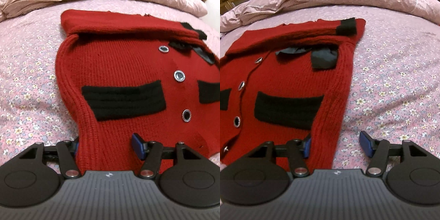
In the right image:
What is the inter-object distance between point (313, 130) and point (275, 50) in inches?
8.77

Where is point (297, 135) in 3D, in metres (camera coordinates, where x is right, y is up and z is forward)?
(-0.044, -0.035, 0.163)

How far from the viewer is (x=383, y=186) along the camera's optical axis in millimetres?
45

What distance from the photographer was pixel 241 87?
191 millimetres

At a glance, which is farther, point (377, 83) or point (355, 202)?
point (377, 83)

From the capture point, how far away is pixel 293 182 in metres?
0.050

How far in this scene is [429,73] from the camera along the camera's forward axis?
0.181m

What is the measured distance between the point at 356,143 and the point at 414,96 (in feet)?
0.377

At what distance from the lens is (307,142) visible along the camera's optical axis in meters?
0.108

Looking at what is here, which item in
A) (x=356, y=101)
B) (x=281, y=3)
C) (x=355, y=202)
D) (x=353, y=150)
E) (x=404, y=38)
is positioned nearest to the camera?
(x=355, y=202)

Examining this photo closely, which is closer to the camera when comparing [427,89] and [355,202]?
[355,202]

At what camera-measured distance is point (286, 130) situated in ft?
0.553

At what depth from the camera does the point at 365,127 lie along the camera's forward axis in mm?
159

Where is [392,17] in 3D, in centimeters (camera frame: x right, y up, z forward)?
(26.2, 39.4, 37.7)

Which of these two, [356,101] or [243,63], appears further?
[243,63]

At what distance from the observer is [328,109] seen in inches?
5.96

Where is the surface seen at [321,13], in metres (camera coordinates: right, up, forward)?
(-0.046, 0.420, 0.428)

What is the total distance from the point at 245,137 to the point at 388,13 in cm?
69.9

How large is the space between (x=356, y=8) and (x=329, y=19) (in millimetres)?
202

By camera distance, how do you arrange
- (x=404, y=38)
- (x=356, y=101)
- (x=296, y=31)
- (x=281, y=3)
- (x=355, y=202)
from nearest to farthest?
(x=355, y=202) < (x=356, y=101) < (x=296, y=31) < (x=404, y=38) < (x=281, y=3)

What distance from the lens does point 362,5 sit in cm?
48.1

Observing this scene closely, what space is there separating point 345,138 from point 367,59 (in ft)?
0.496

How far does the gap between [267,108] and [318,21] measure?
0.326 metres
